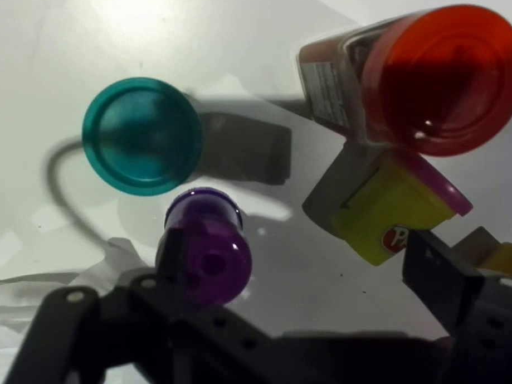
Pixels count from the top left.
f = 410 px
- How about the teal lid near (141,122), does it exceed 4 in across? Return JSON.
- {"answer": false}
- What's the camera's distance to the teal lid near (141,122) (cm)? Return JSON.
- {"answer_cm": 17.4}
